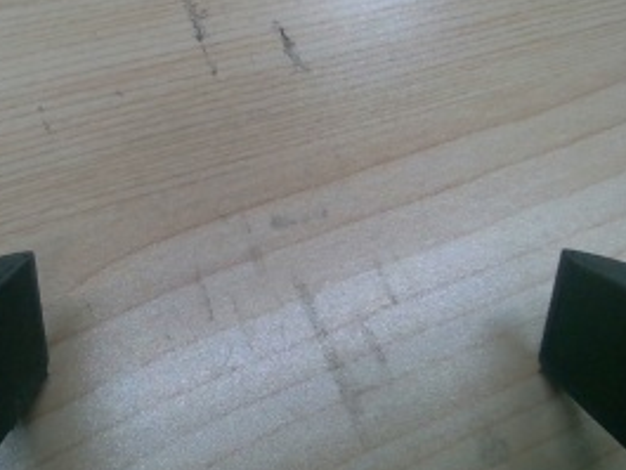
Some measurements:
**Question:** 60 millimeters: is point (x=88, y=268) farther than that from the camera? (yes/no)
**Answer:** Yes.

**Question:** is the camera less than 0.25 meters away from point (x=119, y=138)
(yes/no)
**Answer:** Yes.

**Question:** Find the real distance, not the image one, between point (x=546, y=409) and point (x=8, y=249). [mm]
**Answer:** Roughly 109 millimeters.

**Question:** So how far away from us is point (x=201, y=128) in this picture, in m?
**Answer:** Roughly 0.118 meters.

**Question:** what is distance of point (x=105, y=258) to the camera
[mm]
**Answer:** Roughly 101 millimeters.

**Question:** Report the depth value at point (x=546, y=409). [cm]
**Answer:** Roughly 9.9 centimeters.

